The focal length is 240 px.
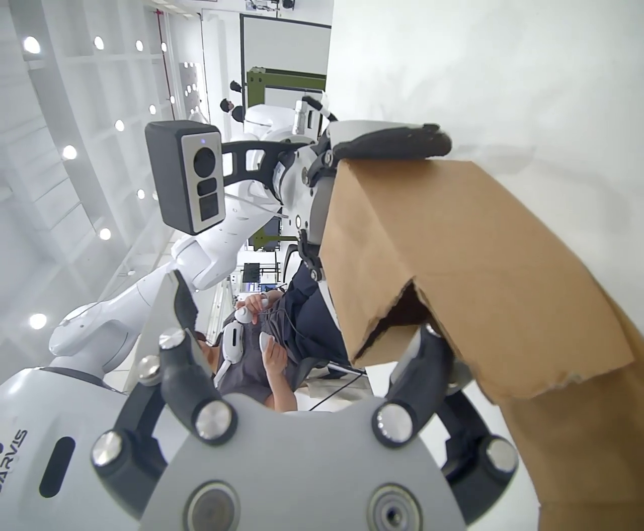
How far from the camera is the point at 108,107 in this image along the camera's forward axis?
4.175m

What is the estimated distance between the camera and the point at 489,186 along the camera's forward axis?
109 millimetres

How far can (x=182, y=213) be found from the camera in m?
0.151

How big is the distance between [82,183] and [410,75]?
18.725 feet

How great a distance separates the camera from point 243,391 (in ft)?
2.826

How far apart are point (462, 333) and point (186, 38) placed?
7.667 meters

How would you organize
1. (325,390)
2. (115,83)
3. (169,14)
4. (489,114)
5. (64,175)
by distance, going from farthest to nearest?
(169,14)
(115,83)
(64,175)
(325,390)
(489,114)

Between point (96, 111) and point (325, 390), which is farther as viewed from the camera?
point (96, 111)

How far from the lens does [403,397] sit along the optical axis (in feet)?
0.198

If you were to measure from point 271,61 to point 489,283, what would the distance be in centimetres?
157.4

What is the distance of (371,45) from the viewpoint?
0.249 metres

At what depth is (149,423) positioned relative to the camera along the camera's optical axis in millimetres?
67

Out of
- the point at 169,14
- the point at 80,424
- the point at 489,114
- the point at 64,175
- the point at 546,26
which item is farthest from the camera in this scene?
the point at 169,14

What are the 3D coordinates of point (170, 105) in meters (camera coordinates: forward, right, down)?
(5.861, -3.688, -3.659)

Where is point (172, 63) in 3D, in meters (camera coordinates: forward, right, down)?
(5.380, -3.397, -4.421)

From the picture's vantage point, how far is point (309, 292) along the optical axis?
81.9 cm

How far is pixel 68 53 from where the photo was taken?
3289 millimetres

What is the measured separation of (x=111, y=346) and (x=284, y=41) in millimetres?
1504

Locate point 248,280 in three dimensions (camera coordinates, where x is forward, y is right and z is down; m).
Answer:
(5.773, -1.637, 0.734)

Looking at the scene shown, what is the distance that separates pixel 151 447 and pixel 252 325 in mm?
932

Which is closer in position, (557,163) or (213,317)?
(557,163)

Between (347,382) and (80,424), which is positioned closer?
(80,424)

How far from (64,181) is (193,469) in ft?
18.093
